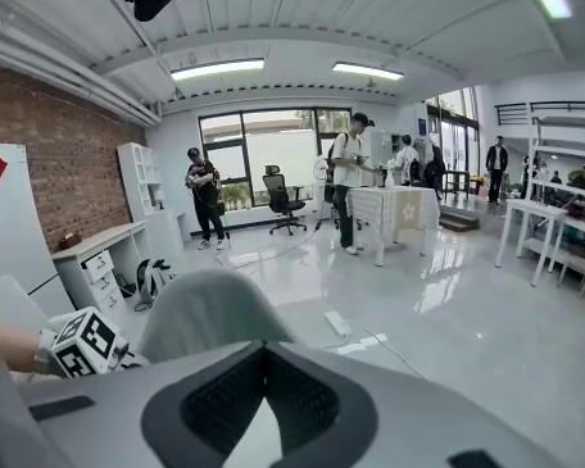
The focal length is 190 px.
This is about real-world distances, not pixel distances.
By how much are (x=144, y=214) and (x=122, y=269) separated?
1.009m

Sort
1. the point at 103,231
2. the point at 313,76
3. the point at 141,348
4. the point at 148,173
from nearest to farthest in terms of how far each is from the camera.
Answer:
the point at 141,348, the point at 103,231, the point at 148,173, the point at 313,76

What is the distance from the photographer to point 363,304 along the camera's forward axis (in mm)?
1411

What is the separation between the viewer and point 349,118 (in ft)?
13.080

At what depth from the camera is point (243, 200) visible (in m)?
4.078

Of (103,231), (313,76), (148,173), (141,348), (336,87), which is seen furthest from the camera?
(336,87)

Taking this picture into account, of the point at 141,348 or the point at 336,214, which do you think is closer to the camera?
the point at 141,348

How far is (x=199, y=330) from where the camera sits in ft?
1.407

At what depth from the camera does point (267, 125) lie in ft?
12.271

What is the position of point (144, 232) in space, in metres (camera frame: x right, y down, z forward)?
(-1.753, -0.047, 1.942)

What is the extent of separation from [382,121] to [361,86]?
91.3cm

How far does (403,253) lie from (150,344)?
2486mm

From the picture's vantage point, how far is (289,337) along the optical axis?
0.401 metres

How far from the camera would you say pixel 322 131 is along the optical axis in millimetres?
3959

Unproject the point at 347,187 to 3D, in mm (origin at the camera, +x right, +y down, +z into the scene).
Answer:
(629, -535, 2216)

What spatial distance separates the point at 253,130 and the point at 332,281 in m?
3.420

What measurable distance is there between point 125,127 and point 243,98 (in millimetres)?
2140

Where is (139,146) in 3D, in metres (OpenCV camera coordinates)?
(-2.266, -1.384, 2.323)

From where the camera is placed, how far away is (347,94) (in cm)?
363.7

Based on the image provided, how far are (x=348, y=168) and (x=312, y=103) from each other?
2499mm

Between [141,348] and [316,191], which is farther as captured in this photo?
[316,191]

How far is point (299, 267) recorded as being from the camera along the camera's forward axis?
2098 mm
